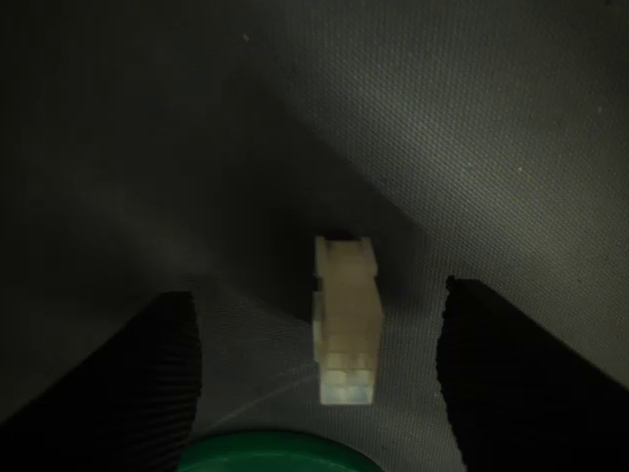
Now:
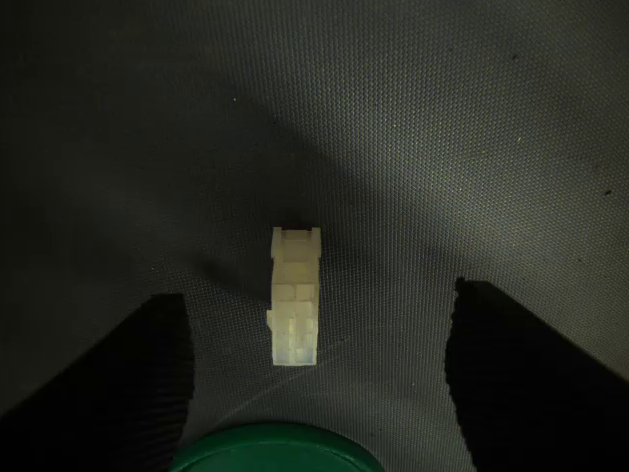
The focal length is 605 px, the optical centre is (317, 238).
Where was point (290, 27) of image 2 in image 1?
out of view
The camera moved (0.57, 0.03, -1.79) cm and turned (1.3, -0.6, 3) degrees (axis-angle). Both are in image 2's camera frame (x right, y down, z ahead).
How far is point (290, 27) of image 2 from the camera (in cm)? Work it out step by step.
In image 1: out of view, so can't triangulate
Estimated depth ≈ 12.1 cm
